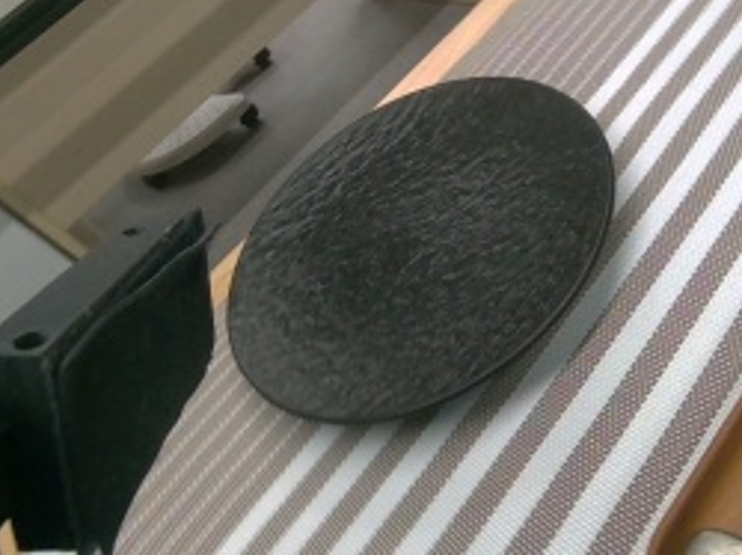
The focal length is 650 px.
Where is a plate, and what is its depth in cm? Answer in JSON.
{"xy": [422, 244], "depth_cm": 32.3}
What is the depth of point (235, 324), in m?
0.323
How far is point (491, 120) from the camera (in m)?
0.351
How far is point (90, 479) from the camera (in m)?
0.066
